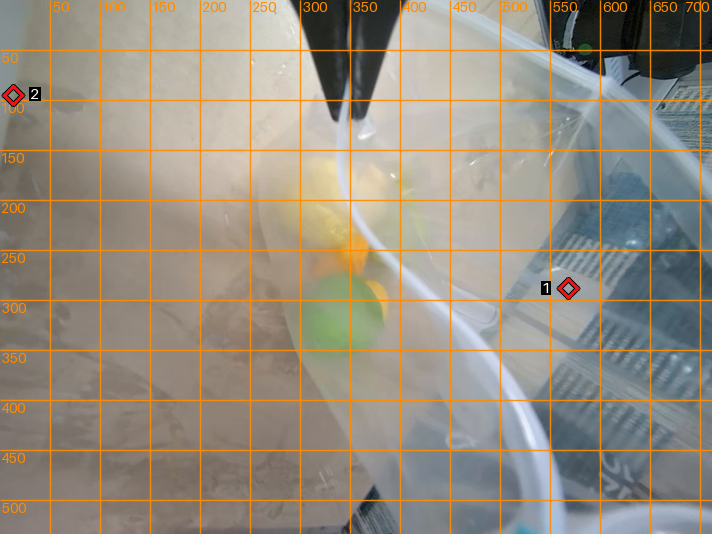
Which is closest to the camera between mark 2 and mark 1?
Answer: mark 2
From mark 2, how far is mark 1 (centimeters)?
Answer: 71.3 centimetres
